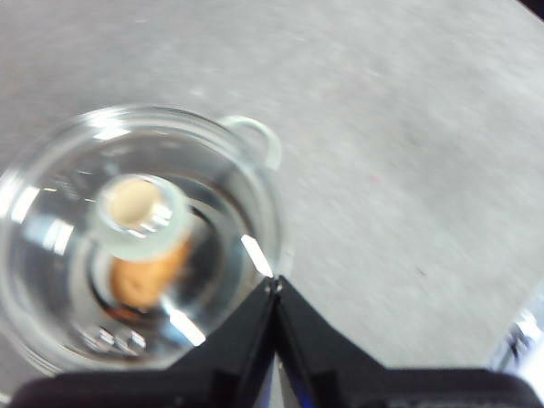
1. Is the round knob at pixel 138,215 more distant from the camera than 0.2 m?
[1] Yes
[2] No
[1]
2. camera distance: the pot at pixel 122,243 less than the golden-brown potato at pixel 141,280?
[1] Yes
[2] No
[1]
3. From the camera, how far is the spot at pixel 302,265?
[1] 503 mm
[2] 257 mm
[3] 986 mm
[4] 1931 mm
[1]
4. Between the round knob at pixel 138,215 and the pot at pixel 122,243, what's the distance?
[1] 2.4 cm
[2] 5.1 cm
[1]
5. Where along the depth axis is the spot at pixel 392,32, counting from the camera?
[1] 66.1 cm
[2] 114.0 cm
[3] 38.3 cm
[1]
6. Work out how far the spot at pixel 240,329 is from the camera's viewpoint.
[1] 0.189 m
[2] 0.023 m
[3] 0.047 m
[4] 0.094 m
[4]
